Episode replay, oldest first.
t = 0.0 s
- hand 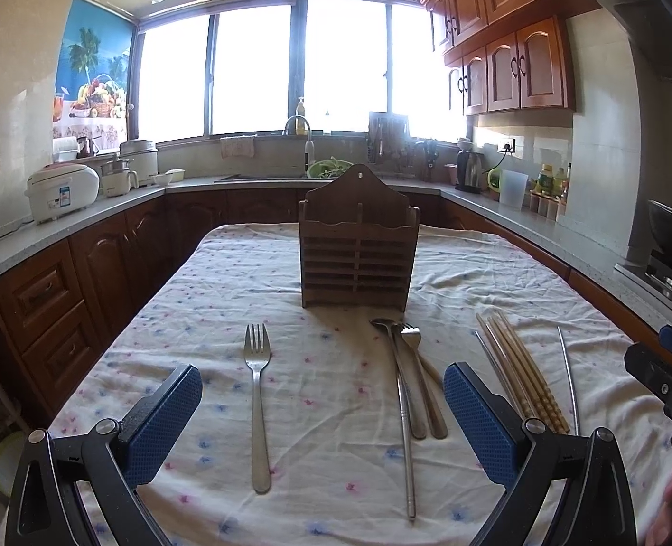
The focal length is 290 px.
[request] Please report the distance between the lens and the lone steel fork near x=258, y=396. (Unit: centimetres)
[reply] 23.5
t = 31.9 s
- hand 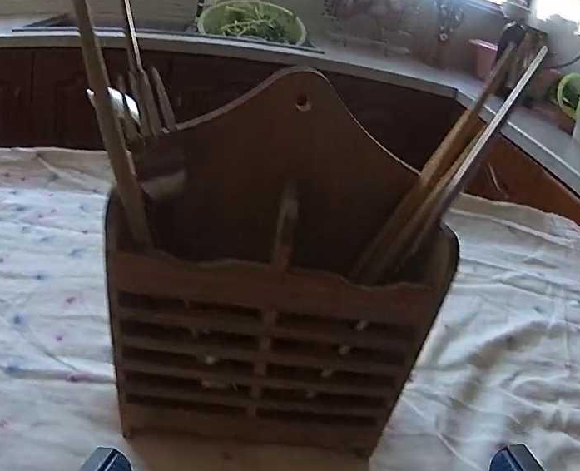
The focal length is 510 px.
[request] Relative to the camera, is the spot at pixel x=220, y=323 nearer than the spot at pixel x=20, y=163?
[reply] yes
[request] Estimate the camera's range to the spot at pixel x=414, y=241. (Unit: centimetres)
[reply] 23.1
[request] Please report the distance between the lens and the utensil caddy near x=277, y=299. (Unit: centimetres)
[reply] 21.1
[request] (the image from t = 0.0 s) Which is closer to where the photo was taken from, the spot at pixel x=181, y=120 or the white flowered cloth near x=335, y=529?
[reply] white flowered cloth near x=335, y=529
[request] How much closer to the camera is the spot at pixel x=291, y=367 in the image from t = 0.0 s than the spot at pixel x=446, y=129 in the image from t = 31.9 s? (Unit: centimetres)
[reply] 102.3
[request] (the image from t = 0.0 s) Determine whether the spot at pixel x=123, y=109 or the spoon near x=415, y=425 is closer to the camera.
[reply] spoon near x=415, y=425
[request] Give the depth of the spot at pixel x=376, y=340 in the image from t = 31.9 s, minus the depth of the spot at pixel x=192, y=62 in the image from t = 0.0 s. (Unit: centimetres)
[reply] -138.3
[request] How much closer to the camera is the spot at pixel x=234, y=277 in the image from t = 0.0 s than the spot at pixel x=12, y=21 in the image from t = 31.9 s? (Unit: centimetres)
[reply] 84.0
